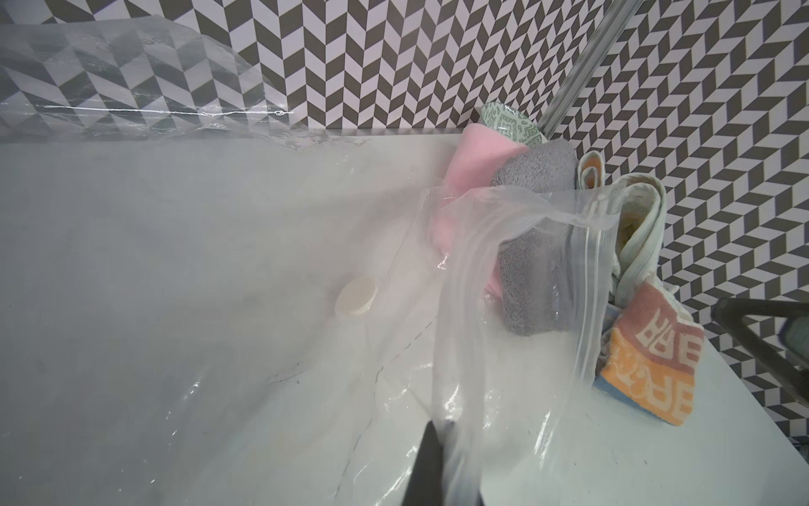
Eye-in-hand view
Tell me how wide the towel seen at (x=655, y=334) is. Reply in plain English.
The physical width of the towel seen at (x=655, y=334) comes out to 10.4 centimetres.
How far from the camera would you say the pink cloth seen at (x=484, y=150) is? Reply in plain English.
Relative to the camera, the pink cloth seen at (x=484, y=150) sits at a depth of 39.0 centimetres.
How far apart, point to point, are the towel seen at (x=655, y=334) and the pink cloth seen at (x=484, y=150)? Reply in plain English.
In the real scene, the towel seen at (x=655, y=334) and the pink cloth seen at (x=484, y=150) are separated by 29.3 centimetres, point to point.
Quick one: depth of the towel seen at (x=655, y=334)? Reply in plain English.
The towel seen at (x=655, y=334) lies at roughly 32.4 centimetres from the camera.
